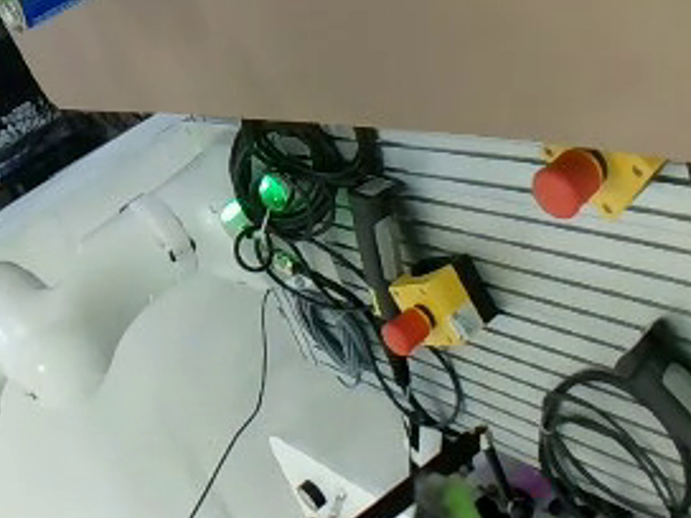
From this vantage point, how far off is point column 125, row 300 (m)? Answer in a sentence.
The distance from the camera to point column 125, row 300 is 1.012 meters.
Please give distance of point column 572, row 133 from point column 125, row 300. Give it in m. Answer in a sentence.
The direct distance between point column 572, row 133 and point column 125, row 300 works out to 0.653 meters.
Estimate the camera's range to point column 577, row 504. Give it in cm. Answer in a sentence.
From the viewpoint of this photo, point column 577, row 504 is 96.7 centimeters away.
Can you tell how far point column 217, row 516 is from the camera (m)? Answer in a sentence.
Along the camera's viewing axis, point column 217, row 516 is 2.262 meters out.
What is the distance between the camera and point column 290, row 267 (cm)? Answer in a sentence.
The z-distance from the camera to point column 290, row 267 is 108.4 centimeters.
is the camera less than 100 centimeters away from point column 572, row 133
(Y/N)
Y
